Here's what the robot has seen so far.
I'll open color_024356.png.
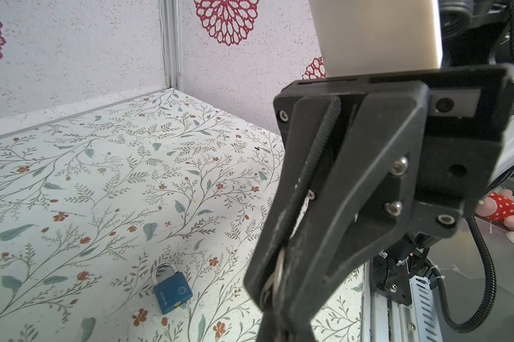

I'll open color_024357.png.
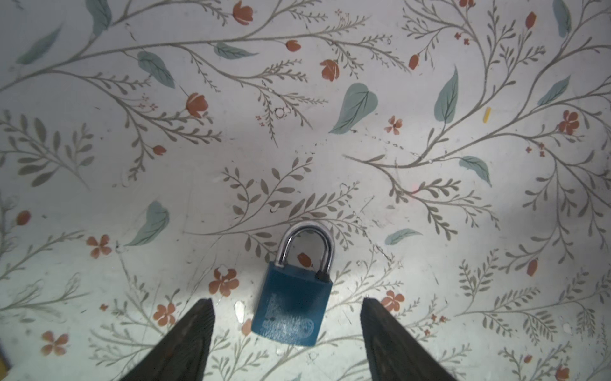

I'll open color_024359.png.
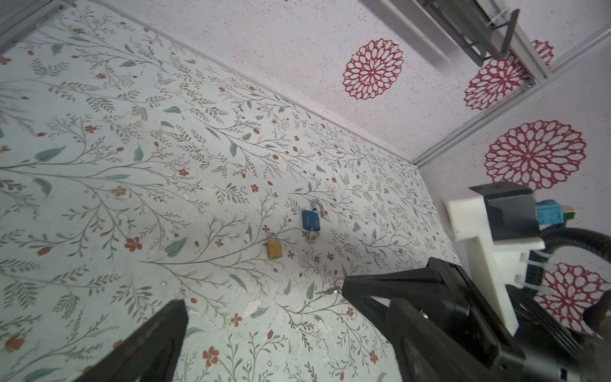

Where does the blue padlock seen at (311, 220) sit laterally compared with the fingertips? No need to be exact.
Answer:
For the blue padlock seen at (311, 220): 2 inches right.
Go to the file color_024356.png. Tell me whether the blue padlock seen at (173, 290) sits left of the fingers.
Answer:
yes
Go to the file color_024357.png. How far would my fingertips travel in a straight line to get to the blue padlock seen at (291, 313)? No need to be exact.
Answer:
Roughly 1 inch.
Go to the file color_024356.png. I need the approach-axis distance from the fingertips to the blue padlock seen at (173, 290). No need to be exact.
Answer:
5 inches along the approach axis.
